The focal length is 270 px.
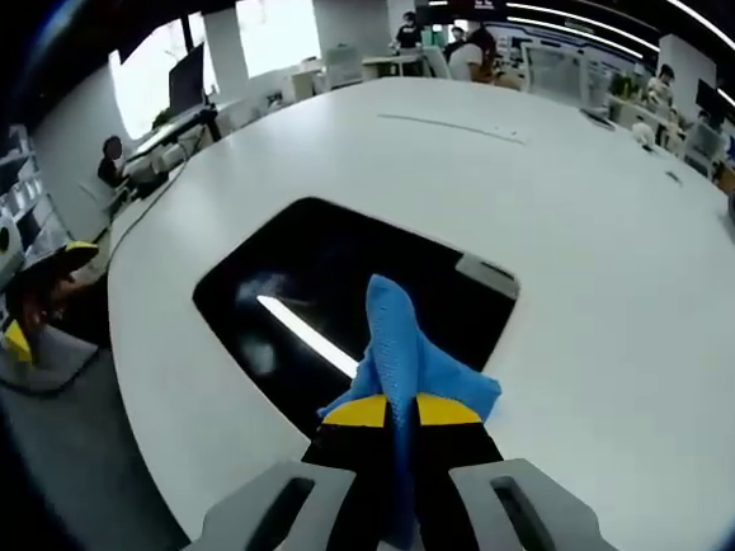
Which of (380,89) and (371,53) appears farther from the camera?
(371,53)

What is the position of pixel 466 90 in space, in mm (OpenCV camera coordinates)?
(293, -574, 644)

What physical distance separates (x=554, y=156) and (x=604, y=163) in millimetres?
121

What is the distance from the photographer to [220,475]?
0.110m

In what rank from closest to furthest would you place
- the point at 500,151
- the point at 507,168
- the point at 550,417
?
the point at 550,417 → the point at 507,168 → the point at 500,151

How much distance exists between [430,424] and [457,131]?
0.432m

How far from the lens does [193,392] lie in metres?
0.149

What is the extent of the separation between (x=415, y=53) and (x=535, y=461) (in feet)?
15.282

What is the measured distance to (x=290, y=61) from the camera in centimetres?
381.1

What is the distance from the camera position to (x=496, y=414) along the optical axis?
0.116m

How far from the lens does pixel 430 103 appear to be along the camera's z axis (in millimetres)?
526

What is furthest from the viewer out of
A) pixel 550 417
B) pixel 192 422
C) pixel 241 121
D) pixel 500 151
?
pixel 241 121

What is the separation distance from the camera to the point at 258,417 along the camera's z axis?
0.136 metres

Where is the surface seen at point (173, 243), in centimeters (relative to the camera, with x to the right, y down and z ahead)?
(-25.9, -4.3, 28.6)

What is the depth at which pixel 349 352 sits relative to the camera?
151 mm

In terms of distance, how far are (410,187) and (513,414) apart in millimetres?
229

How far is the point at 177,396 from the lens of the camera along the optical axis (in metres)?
0.147

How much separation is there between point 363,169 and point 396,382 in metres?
0.270

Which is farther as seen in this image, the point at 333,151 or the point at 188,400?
the point at 333,151

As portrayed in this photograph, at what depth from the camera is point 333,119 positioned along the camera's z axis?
0.508 meters

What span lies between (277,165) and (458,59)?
2018 millimetres

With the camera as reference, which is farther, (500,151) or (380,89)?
(380,89)

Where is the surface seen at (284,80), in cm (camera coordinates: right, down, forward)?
(-155.4, -347.3, 372.2)
